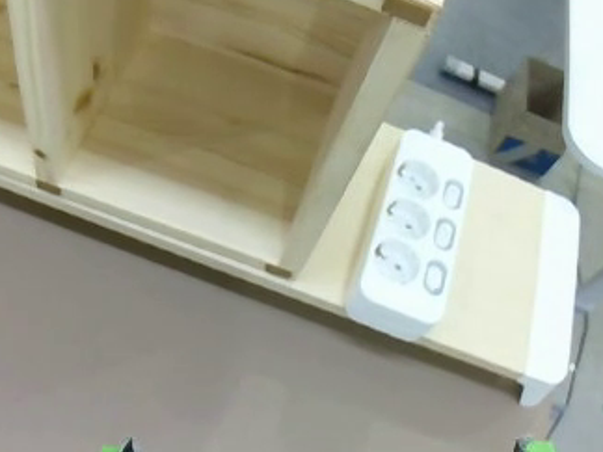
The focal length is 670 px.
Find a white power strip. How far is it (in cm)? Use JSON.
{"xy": [408, 227], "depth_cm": 51.9}
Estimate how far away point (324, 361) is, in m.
0.554
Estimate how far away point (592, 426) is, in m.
1.632
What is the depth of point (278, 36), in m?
0.540
